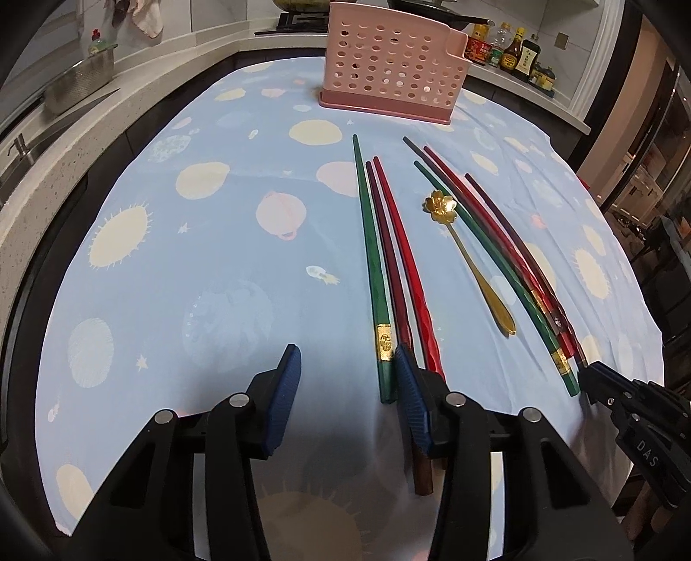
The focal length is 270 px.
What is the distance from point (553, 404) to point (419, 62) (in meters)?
0.361

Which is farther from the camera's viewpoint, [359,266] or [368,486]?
[359,266]

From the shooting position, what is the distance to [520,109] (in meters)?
0.634

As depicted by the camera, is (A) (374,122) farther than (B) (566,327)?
Yes

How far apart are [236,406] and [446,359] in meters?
0.107

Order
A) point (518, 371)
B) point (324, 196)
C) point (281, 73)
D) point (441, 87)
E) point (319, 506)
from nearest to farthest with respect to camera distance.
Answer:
point (319, 506) < point (518, 371) < point (324, 196) < point (441, 87) < point (281, 73)

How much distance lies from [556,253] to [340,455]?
24.4 centimetres

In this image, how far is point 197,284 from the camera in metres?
0.138

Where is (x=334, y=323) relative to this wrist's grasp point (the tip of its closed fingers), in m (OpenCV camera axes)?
(-0.006, -0.012, 0.005)

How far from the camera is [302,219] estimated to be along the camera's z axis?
0.562ft

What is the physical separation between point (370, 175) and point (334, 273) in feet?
0.335

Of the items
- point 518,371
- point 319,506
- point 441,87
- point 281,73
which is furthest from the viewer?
point 281,73

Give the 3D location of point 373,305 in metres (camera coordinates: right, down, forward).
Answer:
(0.015, 0.014, 0.143)

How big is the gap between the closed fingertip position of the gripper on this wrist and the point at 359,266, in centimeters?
5.0

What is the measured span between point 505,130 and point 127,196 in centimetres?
55.6

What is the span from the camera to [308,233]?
0.165 meters

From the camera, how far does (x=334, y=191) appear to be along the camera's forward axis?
190mm

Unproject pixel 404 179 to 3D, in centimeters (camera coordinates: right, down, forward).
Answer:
(4.9, -8.5, 21.0)

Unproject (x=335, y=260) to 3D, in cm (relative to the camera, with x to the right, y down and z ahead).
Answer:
(-0.6, -1.2, 15.7)

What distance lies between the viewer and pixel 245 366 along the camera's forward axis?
0.387ft

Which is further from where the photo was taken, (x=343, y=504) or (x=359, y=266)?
(x=359, y=266)

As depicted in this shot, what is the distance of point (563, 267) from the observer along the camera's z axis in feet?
0.608

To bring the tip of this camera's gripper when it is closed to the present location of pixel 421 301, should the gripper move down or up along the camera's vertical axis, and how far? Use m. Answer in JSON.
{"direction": "up", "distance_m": 0.022}

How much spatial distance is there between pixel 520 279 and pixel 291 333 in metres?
0.163

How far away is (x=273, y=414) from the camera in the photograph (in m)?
0.074

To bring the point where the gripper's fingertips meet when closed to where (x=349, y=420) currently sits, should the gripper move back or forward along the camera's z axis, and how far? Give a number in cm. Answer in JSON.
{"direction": "back", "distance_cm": 2.0}

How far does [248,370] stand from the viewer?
0.384 feet
